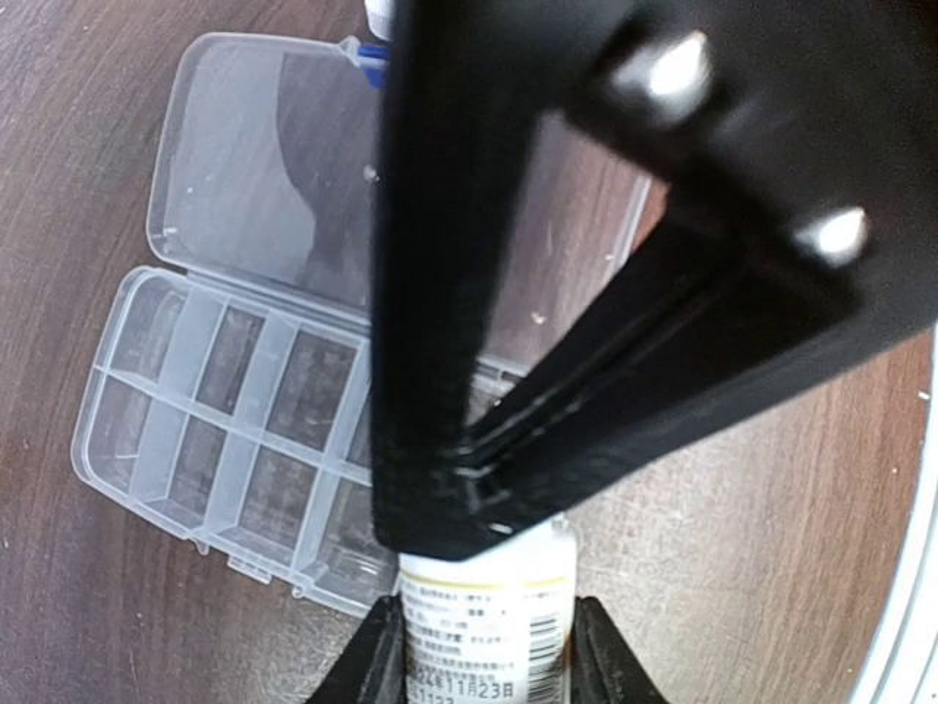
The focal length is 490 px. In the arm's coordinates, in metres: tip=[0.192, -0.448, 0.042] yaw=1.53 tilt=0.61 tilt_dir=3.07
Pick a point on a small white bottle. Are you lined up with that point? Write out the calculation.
Small white bottle: at (487, 616)
Going straight down, the gripper lands at: (487, 623)
Error right in the picture ≈ 0.000 m
Error up in the picture ≈ 0.010 m
Picture right, in the arm's axes = (cos(yaw), sin(yaw)) = (cos(1.53), sin(1.53)) = (0.041, 0.999)
Picture up, in the arm's axes = (-sin(yaw), cos(yaw)) = (-0.999, 0.041)
Move = error right · picture right + error up · picture up = 0.000 · (0.041, 0.999) + 0.010 · (-0.999, 0.041) = (-0.010, 0.000) m
New position = tip + move = (0.192, -0.448) + (-0.010, 0.000) = (0.182, -0.448) m
Distance to move = √((-0.010)² + 0.000²) = 0.010 m
Lined up (within 0.02 m)? 0.010 < 0.02, so yes
